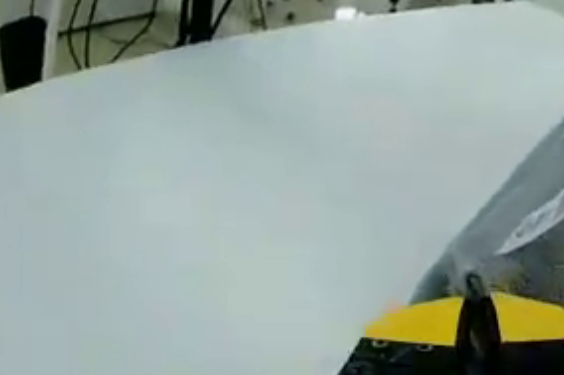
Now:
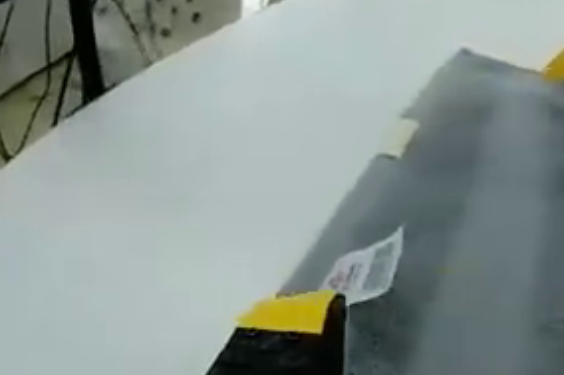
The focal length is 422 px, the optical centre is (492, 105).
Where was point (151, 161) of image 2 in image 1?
[287, 101]
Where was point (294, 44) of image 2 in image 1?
[429, 47]
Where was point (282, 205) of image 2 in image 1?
[428, 172]
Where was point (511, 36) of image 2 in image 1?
out of view
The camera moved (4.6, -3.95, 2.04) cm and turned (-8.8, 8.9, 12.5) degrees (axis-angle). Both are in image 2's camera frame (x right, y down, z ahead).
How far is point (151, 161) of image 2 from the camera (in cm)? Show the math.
Match in image 1: (287, 101)
Lens distortion: too large to triangulate
Estimated depth ~ 19.3 cm
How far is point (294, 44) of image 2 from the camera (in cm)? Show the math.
Match in image 1: (429, 47)
Lens distortion: too large to triangulate
Estimated depth ~ 37.6 cm
